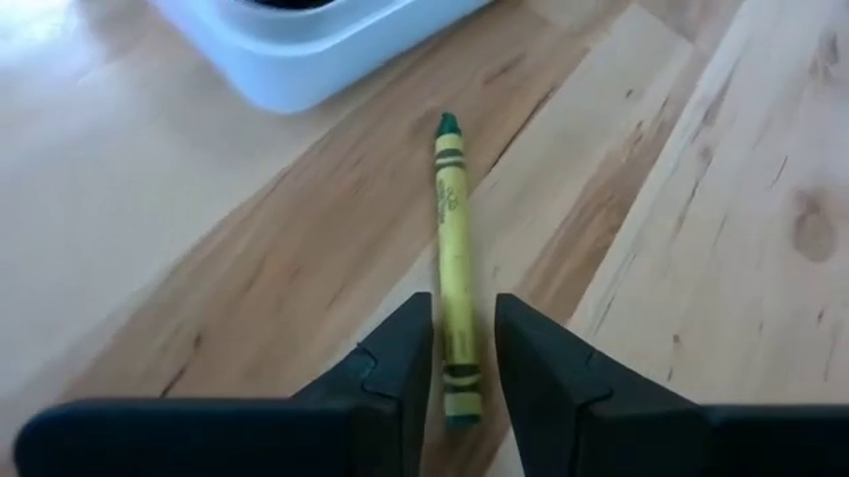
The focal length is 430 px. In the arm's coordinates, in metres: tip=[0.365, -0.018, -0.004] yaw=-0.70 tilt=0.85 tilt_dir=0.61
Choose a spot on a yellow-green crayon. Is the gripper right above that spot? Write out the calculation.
Yellow-green crayon: pixel (454, 251)
Where the gripper would land: (467, 317)
Offset right in the image ≈ -0.006 m
Offset up in the image ≈ 0.015 m
Image right, in the arm's axes = (cos(yaw), sin(yaw)) = (cos(-0.70), sin(-0.70)) = (0.765, -0.644)
Image up, in the arm's axes = (-sin(yaw), cos(yaw)) = (0.644, 0.765)
Move = offset right × image right + offset up × image up = -0.006 × (0.765, -0.644) + 0.015 × (0.644, 0.765) = (0.005, 0.015) m
Target = tip + move = (0.365, -0.018) + (0.005, 0.015) = (0.370, -0.003) m
Distance to move = √(0.005² + 0.015²) = 0.016 m
Lined up (within 0.02 m)? 0.016 < 0.02, so yes
